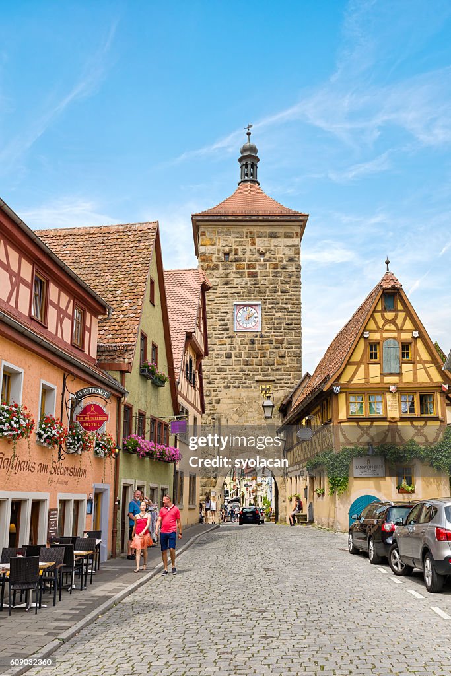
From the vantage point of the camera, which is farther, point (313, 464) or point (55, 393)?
point (313, 464)

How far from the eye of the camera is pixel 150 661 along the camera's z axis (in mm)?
7574

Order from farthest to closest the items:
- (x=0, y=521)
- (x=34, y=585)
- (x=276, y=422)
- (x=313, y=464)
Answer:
(x=276, y=422) > (x=313, y=464) > (x=0, y=521) > (x=34, y=585)

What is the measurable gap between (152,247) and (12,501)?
12450 mm

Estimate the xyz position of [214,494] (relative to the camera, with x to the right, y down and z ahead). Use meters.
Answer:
(-0.62, 9.11, 44.66)

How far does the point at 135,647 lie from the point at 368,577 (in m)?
7.69

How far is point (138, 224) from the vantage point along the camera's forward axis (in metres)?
25.1

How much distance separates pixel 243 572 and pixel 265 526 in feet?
84.4

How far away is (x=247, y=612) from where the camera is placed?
10.4 metres

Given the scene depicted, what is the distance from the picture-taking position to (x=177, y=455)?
2827 centimetres

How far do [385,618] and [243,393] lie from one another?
1401 inches

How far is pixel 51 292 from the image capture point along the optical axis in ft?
54.3

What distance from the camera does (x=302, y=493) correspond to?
39.9 m

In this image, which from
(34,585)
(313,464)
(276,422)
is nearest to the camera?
(34,585)

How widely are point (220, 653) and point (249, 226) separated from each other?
41.1 meters

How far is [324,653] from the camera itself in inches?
305

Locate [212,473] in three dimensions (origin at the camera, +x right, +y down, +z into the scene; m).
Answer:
(-0.73, 7.93, 44.72)

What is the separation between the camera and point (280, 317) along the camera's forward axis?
4628cm

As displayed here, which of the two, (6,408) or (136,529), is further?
(136,529)

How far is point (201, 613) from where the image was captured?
1049cm

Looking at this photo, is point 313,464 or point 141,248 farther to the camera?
point 313,464

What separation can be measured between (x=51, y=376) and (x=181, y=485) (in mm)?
19263

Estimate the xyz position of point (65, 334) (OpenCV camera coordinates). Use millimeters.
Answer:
(-3655, -83, 17500)
